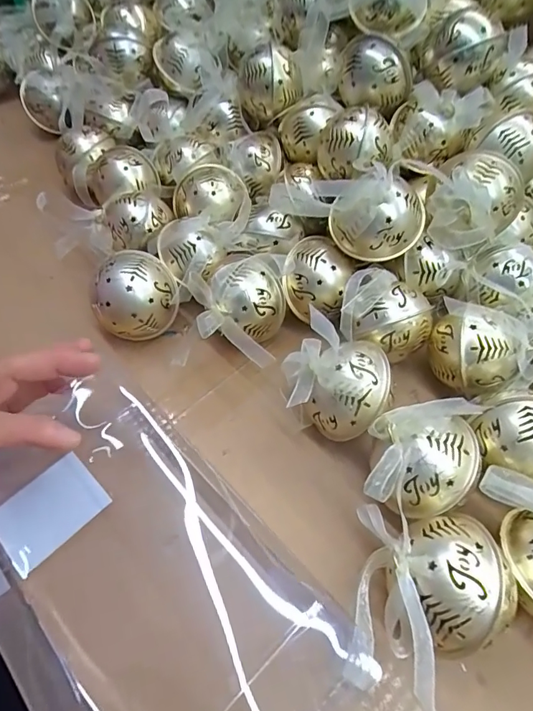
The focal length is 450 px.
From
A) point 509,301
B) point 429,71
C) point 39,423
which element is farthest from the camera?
point 429,71

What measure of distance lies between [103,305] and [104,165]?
139mm

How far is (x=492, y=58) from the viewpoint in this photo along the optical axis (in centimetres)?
31.8

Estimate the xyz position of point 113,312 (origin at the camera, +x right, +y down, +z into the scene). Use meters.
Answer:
(-0.101, -0.028, 0.295)

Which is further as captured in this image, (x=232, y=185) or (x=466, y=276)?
(x=232, y=185)

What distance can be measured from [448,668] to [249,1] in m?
0.519

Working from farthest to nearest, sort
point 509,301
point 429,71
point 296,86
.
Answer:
point 296,86, point 429,71, point 509,301

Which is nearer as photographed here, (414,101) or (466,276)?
(466,276)

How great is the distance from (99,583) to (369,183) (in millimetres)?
284

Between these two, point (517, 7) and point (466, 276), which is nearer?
point (466, 276)

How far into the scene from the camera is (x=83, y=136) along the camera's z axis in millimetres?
382

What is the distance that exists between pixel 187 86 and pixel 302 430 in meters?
0.330

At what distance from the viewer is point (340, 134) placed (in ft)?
1.030

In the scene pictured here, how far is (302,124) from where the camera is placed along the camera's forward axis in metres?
0.358

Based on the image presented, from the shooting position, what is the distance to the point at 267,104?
14.48 inches

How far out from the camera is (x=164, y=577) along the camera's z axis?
0.273 meters

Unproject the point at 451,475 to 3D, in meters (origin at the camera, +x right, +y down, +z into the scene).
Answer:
(0.090, 0.059, 0.218)

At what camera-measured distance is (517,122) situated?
305 millimetres

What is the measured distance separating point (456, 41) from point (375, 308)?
0.202m

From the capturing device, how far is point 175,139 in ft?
1.286

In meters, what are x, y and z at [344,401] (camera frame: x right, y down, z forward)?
(0.042, 0.025, 0.244)

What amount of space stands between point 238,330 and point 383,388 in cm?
10.1

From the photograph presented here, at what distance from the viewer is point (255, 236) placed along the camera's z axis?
0.322 meters
